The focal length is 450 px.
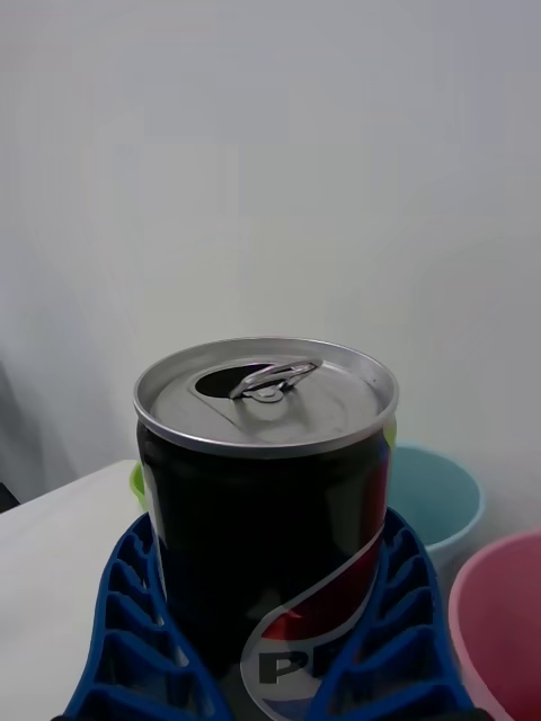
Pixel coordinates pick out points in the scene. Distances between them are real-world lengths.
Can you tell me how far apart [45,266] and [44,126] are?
1.119ft

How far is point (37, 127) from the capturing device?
91.2cm

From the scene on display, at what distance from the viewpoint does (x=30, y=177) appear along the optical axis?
1.015 metres

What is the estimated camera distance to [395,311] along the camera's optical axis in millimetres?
435

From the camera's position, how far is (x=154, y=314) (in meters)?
0.782

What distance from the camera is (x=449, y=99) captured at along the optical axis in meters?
0.348

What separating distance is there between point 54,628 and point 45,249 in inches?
33.56

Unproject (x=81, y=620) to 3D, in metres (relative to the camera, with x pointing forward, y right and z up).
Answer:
(0.561, -0.236, -0.329)

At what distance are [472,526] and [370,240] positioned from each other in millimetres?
272

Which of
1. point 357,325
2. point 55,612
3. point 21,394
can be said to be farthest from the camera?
point 21,394

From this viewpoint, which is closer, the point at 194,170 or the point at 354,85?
the point at 354,85

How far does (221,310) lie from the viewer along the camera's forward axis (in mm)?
638

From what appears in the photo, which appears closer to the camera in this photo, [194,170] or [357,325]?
[357,325]

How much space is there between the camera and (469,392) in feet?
1.321

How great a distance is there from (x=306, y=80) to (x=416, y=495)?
422mm

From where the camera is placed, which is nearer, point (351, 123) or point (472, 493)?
point (472, 493)

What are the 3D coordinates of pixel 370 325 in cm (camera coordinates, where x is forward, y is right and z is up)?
(46.1, 10.8, 4.0)

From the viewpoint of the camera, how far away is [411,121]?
37.2cm

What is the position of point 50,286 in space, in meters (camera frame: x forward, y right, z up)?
(1.125, -0.551, 0.197)

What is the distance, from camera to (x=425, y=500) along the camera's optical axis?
42.0 centimetres

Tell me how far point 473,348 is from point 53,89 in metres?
0.874

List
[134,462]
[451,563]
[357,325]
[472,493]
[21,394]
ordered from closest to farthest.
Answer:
[451,563], [472,493], [357,325], [134,462], [21,394]

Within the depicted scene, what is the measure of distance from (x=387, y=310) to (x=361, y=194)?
0.378 feet
